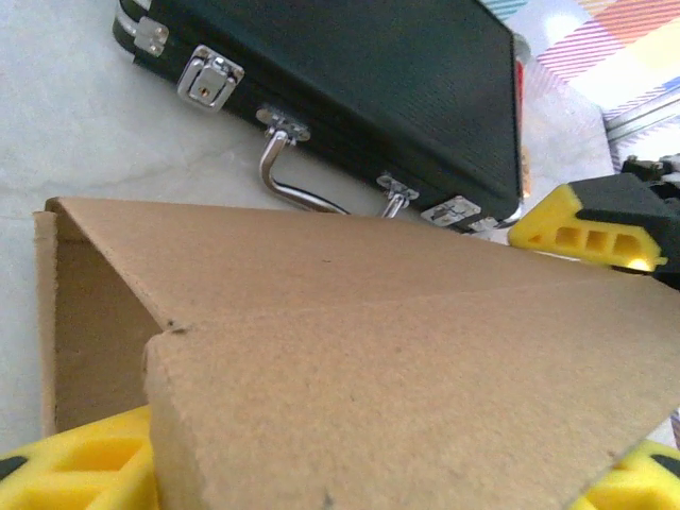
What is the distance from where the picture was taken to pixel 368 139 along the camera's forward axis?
0.261 m

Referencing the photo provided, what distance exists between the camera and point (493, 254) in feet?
0.574

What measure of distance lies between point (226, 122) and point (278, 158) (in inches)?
1.57

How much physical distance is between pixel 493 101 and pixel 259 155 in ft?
0.648

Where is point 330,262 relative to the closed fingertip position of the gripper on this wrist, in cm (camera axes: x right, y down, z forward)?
(-0.2, -3.3, 2.3)

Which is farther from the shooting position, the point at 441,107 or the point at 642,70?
the point at 642,70

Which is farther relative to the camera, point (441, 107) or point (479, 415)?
point (441, 107)

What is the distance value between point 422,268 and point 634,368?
0.195ft

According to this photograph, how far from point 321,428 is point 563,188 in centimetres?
19.3

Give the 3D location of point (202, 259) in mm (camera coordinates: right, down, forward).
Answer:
(-31, 1, 97)

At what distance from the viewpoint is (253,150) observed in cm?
27.1

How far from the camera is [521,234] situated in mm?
206

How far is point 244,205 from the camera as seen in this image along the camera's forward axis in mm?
258

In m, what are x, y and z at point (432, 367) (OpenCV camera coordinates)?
(0.017, 0.019, 0.071)

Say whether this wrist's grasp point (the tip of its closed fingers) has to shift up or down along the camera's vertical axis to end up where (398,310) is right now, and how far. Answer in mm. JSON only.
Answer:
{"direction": "up", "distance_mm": 23}

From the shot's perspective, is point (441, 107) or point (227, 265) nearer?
point (227, 265)

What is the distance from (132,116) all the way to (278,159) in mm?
91

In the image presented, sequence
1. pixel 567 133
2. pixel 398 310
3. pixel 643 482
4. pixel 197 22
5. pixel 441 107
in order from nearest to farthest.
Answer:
pixel 643 482 → pixel 398 310 → pixel 197 22 → pixel 441 107 → pixel 567 133

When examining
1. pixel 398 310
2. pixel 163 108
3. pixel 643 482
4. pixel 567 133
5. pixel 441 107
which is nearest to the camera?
pixel 643 482

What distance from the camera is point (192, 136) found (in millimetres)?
249

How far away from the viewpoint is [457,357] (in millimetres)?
75

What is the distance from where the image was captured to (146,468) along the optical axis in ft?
0.199

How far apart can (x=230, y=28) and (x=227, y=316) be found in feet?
0.610

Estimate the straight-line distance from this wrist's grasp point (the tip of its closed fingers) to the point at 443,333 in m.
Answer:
0.030

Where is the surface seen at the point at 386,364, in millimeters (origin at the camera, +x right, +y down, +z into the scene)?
(9, 18, 68)

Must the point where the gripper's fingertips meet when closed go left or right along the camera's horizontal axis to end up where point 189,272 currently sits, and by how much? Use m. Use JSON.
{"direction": "left", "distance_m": 0.031}

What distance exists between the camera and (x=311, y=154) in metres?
0.297
